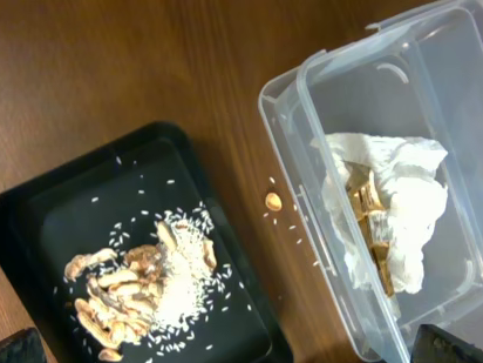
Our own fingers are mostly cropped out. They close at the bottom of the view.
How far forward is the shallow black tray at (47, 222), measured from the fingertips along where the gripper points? 24.1 centimeters
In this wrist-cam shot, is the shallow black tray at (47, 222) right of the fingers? no
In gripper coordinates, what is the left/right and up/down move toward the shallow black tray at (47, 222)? left by 17.2 centimeters, down by 9.1 centimeters
